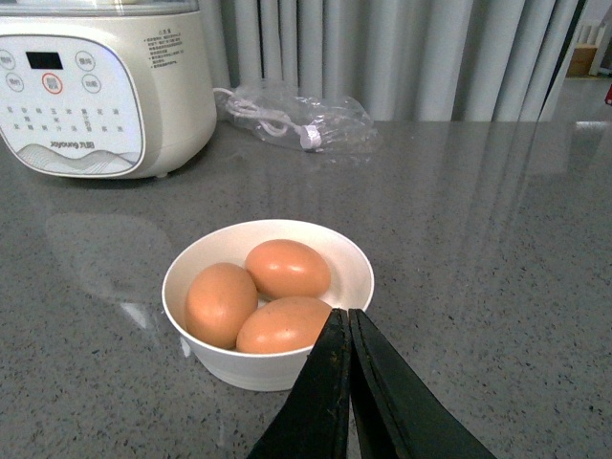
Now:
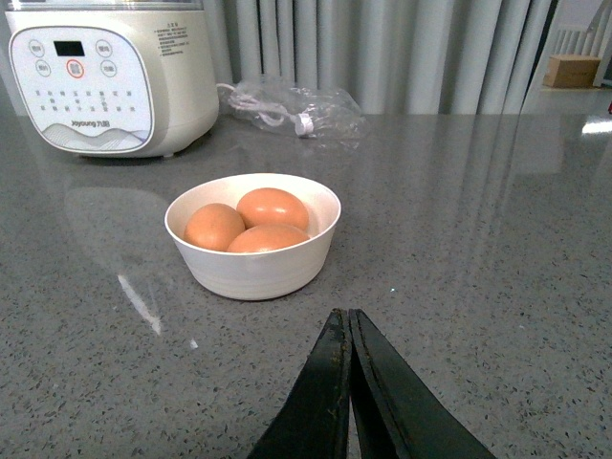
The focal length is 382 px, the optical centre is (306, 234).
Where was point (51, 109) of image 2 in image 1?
[26, 128]
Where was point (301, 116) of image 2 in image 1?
[308, 128]
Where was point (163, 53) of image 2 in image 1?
[155, 64]
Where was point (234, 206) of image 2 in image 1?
[242, 263]
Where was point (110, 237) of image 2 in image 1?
[96, 292]
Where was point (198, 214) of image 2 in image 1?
[201, 281]
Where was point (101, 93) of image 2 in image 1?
[84, 111]
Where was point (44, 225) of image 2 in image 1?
[19, 273]
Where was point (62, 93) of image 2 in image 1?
[38, 110]
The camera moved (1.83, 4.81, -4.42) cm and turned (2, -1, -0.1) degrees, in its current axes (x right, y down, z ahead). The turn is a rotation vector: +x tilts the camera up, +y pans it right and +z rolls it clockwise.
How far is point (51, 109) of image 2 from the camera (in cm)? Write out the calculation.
In image 1: (26, 128)
Lens distortion: small
Corrected for the turn = (26, 128) rotated by (-2, 1, 0.1) degrees = (39, 143)
Disparity in y = 143 - 109 = 34 px
Pixels from centre = 143 - 234 = -91 px
Depth = (focal length * move down - pixels from centre * move ahead) / disparity = (382 * 4.81 - (-91) * (-4.42)) / 34 = (1837.42 - 402.22) / 34 = 1435.2 / 34 = 42.2 cm
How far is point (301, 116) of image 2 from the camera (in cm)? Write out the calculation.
In image 1: (308, 128)
Lens distortion: small
Corrected for the turn = (308, 128) rotated by (-2, 1, 0.1) degrees = (315, 142)
Disparity in y = 142 - 116 = 26 px
Pixels from centre = 142 - 234 = -92 px
Depth = (focal length * move down - pixels from centre * move ahead) / disparity = (382 * 4.81 - (-92) * (-4.42)) / 26 = (1837.42 - 406.64) / 26 = 1430.78 / 26 = 55.0 cm
